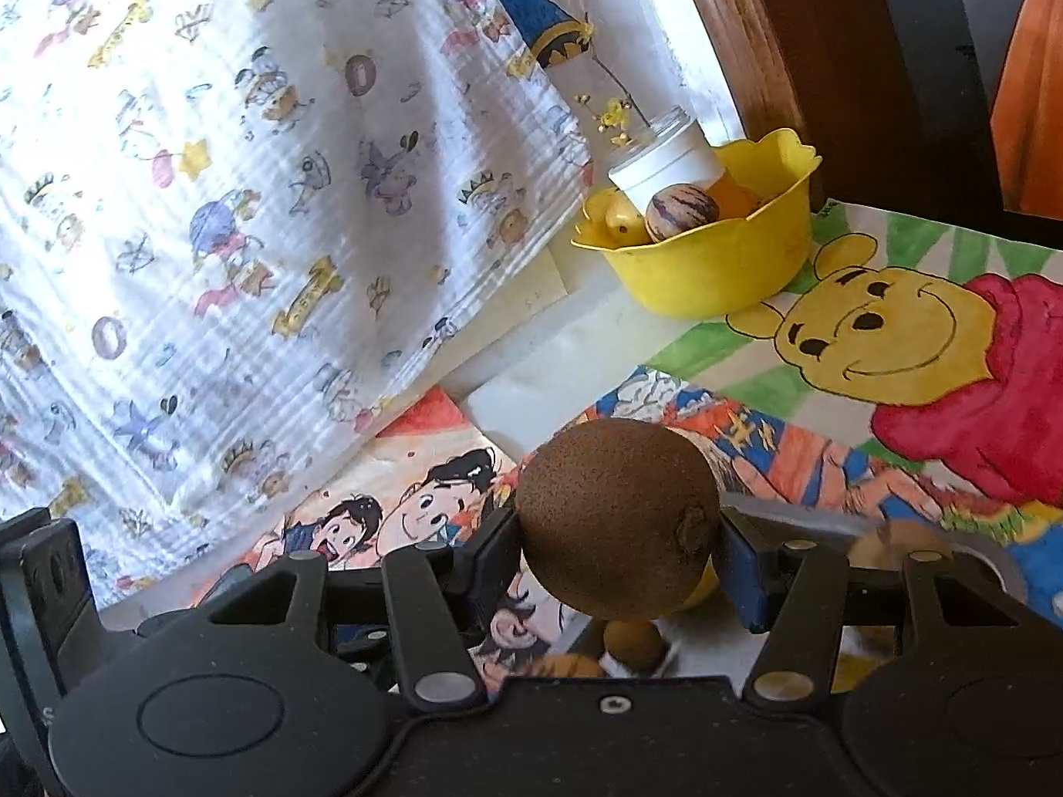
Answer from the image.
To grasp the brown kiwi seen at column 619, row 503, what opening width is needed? 1.8 inches.
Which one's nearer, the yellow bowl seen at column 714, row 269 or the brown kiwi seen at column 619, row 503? The brown kiwi.
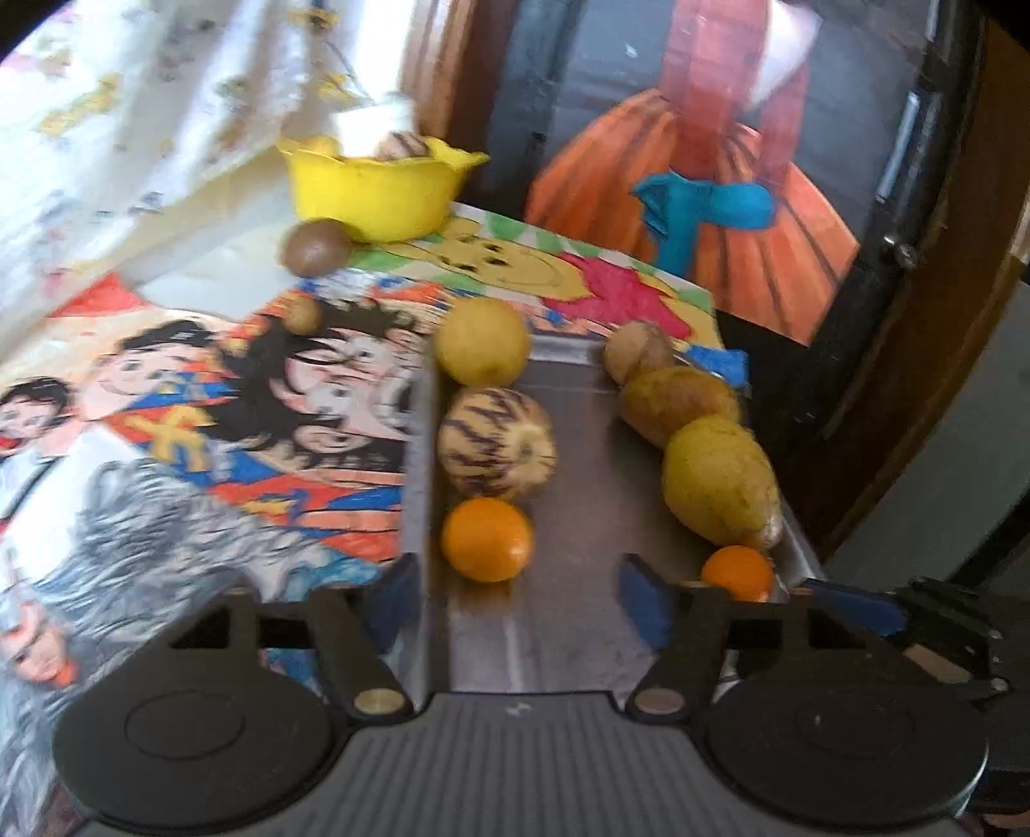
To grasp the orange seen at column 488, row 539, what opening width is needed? 1.4 inches.
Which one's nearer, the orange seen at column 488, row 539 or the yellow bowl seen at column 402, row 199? The orange.
